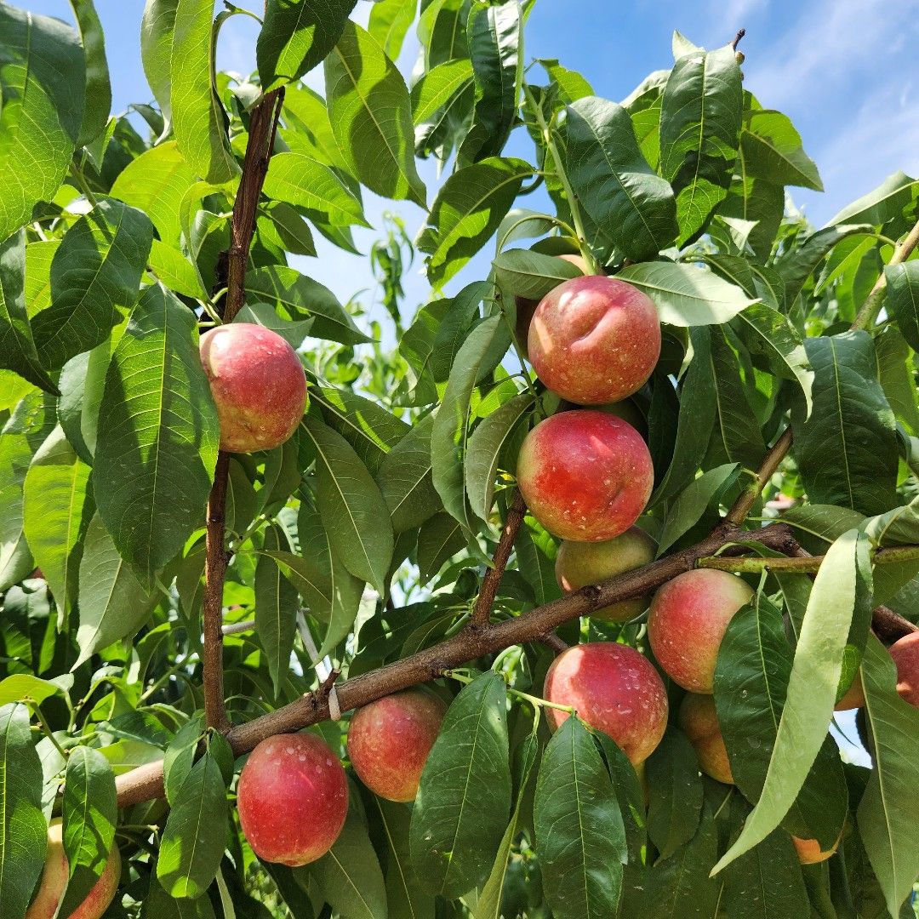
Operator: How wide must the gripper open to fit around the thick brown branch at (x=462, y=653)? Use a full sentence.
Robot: The breadth of the thick brown branch at (x=462, y=653) is about 16 mm.
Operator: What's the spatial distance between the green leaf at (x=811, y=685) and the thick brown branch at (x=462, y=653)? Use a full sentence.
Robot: The actual distance between the green leaf at (x=811, y=685) and the thick brown branch at (x=462, y=653) is close to 221 mm.
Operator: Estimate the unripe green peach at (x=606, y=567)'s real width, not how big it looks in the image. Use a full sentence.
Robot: The width of the unripe green peach at (x=606, y=567) is 56 mm.
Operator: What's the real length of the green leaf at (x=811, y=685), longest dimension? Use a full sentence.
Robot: The physical length of the green leaf at (x=811, y=685) comes to roughly 159 mm.
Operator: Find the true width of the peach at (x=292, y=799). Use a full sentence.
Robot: The real-world width of the peach at (x=292, y=799) is close to 61 mm.
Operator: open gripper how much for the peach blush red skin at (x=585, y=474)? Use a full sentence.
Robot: The real width of the peach blush red skin at (x=585, y=474) is roughly 71 mm.
